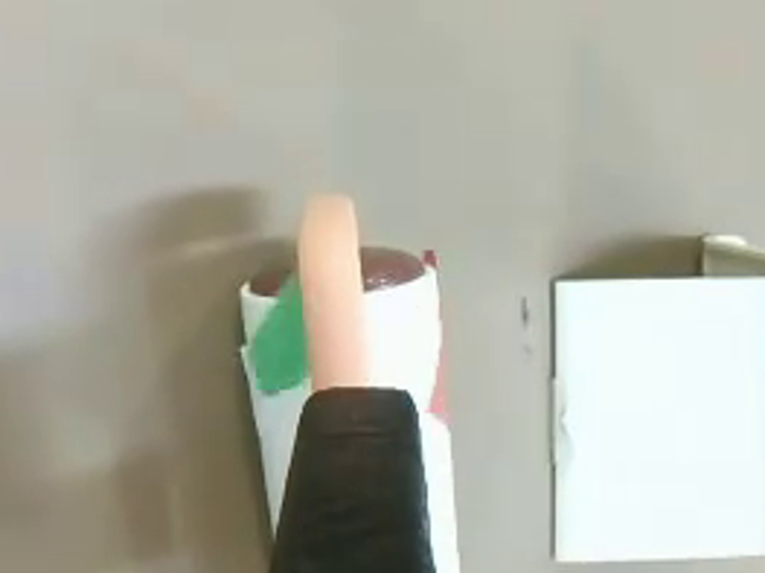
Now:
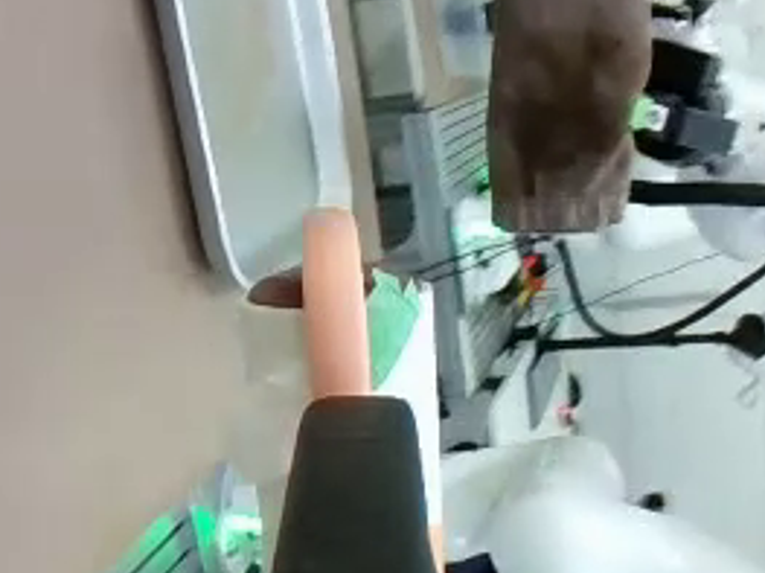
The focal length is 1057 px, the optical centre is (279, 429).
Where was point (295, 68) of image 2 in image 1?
out of view
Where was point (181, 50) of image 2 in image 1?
out of view
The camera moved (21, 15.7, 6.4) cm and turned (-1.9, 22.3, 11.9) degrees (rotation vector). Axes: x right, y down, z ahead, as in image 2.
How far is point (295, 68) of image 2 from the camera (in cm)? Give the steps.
Match in image 1: out of view, so can't triangulate
Estimated depth ≈ 91.6 cm
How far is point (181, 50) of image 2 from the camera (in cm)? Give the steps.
Match in image 1: out of view, so can't triangulate
Estimated depth ≈ 67.6 cm
